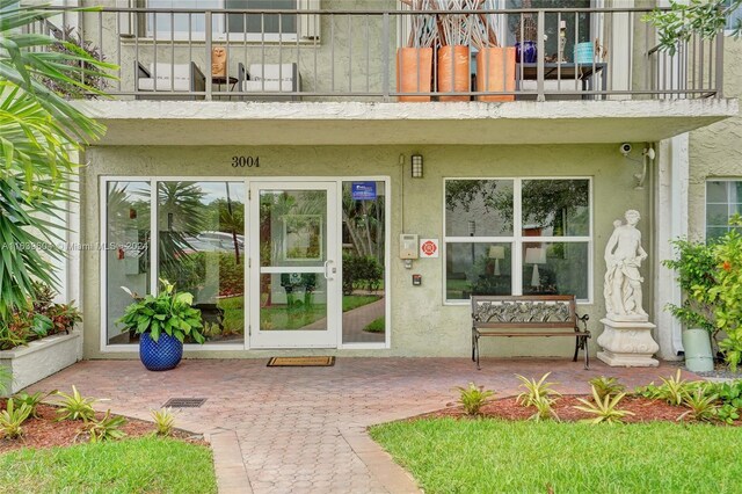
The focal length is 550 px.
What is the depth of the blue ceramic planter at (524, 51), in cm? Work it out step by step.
Edge pixels: (526, 40), (526, 63)
Actual size ≈ 29.9 cm
Size in pixels = 63 - 40 = 23 px
Depth = focal length · actual size / size in pixels = 550 · 29.9 / 23 = 715.0 cm
